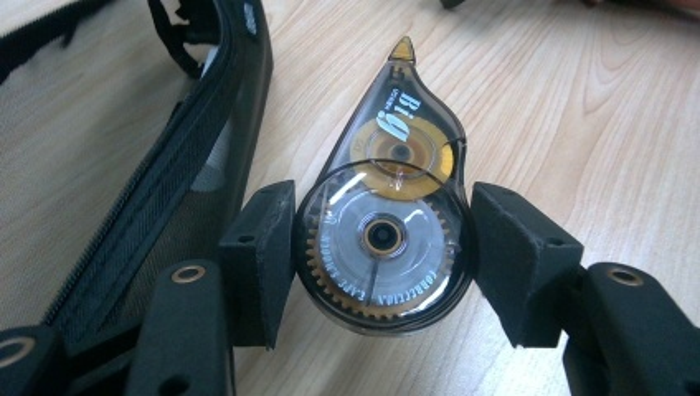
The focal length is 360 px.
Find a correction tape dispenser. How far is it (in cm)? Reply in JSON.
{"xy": [383, 223], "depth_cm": 9.2}
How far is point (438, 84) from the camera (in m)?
0.222
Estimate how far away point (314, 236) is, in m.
0.094
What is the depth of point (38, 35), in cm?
13.2
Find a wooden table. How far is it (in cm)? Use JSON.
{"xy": [577, 106], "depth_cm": 21.2}
